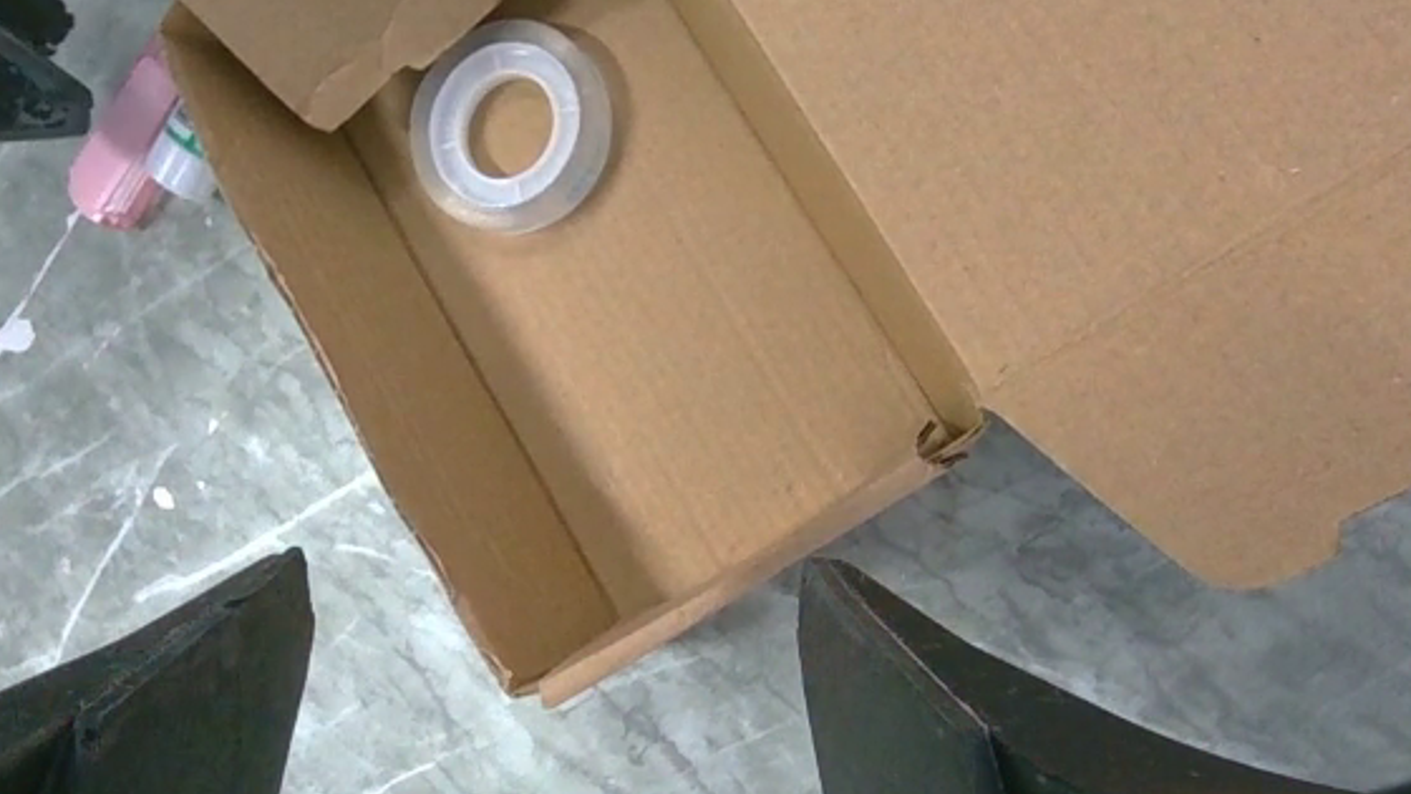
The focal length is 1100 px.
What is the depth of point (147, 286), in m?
0.323
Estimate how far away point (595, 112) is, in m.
0.256
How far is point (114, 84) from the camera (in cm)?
32.7
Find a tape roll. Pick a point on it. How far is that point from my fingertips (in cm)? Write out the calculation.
Where the fingertips would meet: at (554, 586), depth ≈ 14.9 cm
Tape roll: at (512, 51), depth ≈ 26.3 cm
Ahead = object depth - fingertip depth = 26.3 - 14.9 = 11.4 cm
Right of the fingertips ≈ -1.5 cm
Down from the fingertips ≈ -11.4 cm
Total distance = sqrt(ahead^2 + right^2 + down^2) = sqrt(11.4^2 + (-1.5)^2 + (-11.4)^2) = 16.2 cm
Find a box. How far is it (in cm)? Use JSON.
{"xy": [1130, 144], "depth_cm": 16.8}
